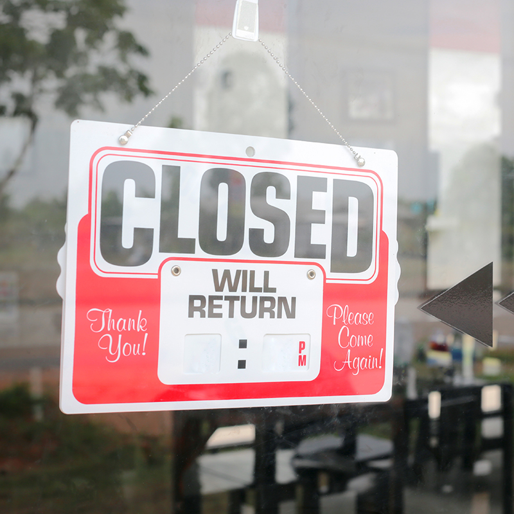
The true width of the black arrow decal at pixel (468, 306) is 0.06 m.
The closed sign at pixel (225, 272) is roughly 0.28 m across.
